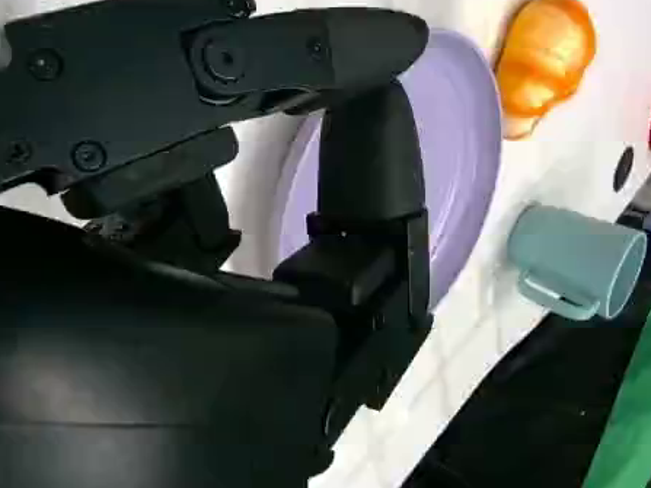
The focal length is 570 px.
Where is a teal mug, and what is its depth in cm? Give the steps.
Location: (578, 261)
Edges: (508, 246), (635, 283)
Apparent span = √((635 - 508)² + (283 - 246)²) = 132 px
Real span ≈ 11.2 cm
Distance from the camera = focal length · real span / apparent span = 570 · 11.2 / 132 = 48.4 cm
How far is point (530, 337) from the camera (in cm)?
94.1
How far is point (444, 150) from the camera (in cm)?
36.9
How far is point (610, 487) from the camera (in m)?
0.779
